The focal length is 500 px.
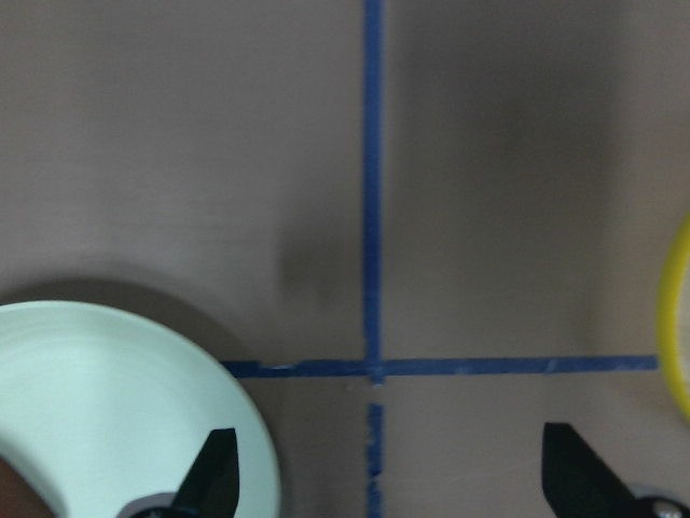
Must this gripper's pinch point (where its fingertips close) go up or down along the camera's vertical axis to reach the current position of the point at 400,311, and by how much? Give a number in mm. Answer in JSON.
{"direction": "up", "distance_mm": 29}

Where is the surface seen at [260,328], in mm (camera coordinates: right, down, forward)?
(-48, 37, 275)

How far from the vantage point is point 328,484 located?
0.295 metres

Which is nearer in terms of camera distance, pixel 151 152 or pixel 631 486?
pixel 151 152

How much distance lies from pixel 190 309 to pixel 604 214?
0.785ft

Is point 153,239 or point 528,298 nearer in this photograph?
point 153,239

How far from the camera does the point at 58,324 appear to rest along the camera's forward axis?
0.247 m

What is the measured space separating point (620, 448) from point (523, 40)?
0.253m

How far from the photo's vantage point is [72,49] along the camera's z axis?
24.2 centimetres

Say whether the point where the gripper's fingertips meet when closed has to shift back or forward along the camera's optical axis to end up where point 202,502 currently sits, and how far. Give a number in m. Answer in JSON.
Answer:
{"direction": "back", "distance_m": 0.048}

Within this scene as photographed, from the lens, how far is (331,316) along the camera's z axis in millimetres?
279

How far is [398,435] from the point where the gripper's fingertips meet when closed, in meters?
0.144

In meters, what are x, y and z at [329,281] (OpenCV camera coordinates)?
(-0.010, 0.011, 0.276)

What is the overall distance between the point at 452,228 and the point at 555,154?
0.071 metres

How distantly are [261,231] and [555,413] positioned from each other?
0.209 m

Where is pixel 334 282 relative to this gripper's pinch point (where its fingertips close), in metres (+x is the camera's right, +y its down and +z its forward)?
(-0.020, -0.046, 0.116)

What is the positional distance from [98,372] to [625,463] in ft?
1.051

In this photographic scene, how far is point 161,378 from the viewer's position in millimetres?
266

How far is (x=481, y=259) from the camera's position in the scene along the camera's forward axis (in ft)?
0.933

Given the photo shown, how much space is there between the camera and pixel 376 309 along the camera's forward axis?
282mm

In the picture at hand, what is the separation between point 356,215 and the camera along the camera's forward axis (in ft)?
0.891

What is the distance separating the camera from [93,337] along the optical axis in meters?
0.256

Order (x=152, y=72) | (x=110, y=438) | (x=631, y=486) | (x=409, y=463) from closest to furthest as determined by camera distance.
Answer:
(x=152, y=72)
(x=110, y=438)
(x=409, y=463)
(x=631, y=486)

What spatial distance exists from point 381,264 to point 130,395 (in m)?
0.151

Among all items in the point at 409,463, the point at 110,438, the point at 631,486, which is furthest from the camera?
the point at 631,486

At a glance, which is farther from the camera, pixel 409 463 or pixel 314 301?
pixel 409 463

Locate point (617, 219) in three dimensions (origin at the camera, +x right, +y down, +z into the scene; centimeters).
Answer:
(15.6, -2.4, 29.0)
